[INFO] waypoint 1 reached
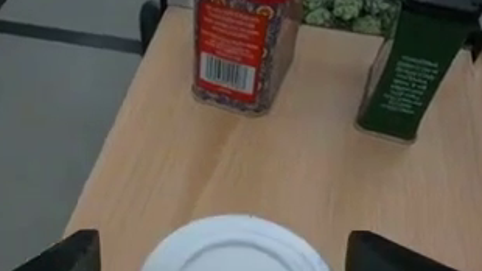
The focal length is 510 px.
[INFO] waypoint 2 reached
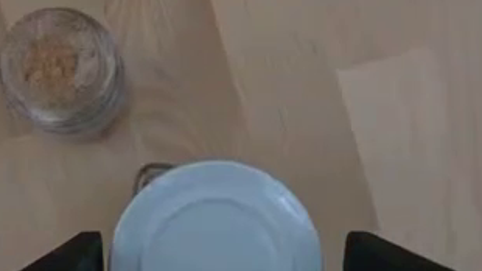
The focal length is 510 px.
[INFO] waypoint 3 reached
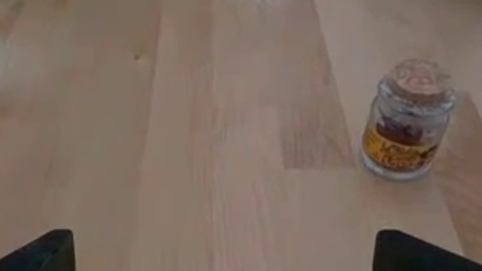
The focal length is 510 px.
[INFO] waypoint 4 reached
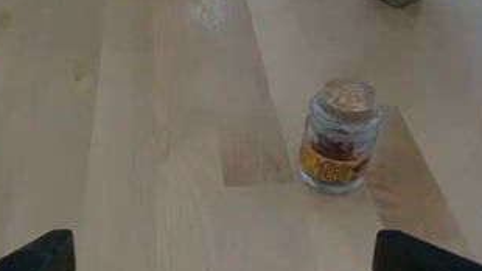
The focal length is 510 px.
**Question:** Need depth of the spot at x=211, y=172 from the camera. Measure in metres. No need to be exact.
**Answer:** 0.31 metres

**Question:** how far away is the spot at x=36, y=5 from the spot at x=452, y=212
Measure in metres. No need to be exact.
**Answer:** 0.38 metres

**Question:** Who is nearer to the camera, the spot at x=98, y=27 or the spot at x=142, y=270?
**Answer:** the spot at x=142, y=270

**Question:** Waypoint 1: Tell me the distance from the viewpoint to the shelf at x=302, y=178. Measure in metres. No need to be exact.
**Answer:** 0.26 metres

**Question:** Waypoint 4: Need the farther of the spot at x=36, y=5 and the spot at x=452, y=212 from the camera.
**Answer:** the spot at x=36, y=5

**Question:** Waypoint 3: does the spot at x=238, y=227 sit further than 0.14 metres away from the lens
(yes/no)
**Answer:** yes

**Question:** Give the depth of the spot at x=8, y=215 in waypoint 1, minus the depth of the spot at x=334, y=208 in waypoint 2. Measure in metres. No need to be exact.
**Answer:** 0.98 metres

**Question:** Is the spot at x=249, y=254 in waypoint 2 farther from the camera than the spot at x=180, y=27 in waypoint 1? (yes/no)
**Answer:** no

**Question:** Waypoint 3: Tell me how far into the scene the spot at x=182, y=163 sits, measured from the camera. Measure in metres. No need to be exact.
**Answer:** 0.30 metres

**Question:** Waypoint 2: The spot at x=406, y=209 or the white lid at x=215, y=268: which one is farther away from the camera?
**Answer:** the spot at x=406, y=209

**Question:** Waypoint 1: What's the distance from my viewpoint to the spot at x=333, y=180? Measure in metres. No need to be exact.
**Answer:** 0.26 metres

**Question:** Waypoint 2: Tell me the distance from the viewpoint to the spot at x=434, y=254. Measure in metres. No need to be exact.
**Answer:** 0.22 metres

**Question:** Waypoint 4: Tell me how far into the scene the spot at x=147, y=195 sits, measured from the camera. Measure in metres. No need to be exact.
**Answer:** 0.29 metres

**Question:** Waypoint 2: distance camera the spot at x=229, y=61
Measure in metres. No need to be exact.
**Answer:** 0.21 metres

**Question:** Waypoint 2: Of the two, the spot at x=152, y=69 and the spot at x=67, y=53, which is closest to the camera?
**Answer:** the spot at x=67, y=53

